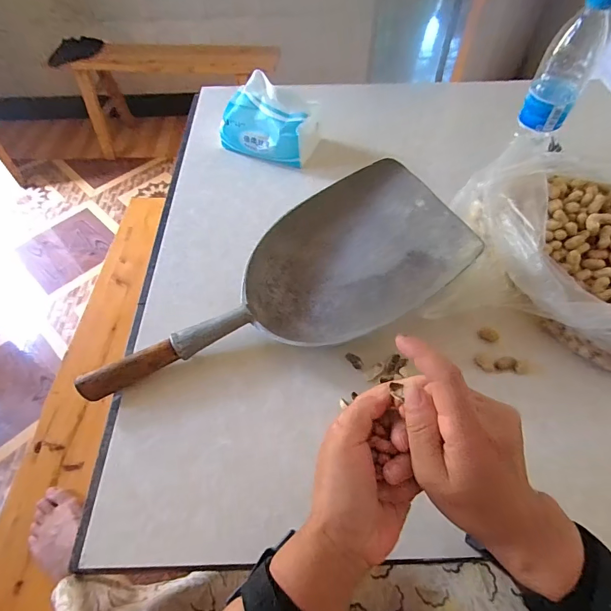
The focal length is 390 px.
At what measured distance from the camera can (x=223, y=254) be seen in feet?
1.694

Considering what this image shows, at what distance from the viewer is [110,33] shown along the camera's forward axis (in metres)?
1.610

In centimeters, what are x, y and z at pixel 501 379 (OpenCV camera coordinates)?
(20.8, 7.9, 41.1)

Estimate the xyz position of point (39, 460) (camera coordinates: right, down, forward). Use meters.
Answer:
(-0.462, 0.270, 0.672)

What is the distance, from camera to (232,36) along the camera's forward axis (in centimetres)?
159.2

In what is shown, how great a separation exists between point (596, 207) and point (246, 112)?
1.557ft

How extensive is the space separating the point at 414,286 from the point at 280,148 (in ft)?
1.022

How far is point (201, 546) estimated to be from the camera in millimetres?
332

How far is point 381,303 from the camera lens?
1.411 feet

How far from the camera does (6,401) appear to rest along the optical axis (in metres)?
1.136

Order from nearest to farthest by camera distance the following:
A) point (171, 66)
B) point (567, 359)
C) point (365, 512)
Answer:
point (365, 512) < point (567, 359) < point (171, 66)

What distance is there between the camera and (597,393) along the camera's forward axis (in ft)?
1.299

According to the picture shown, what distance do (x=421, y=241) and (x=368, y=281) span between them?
0.075 m

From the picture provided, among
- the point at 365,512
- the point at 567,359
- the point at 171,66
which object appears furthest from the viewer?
the point at 171,66

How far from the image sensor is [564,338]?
419 millimetres

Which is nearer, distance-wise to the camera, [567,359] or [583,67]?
[567,359]

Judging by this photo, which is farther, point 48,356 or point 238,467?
point 48,356

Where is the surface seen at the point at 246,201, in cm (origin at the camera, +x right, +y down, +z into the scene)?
(-8.7, -15.5, 57.4)

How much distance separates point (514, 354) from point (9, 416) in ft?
4.296

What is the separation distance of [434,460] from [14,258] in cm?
227.9

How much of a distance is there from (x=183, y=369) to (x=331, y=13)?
1608 mm

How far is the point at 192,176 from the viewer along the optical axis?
0.597 metres
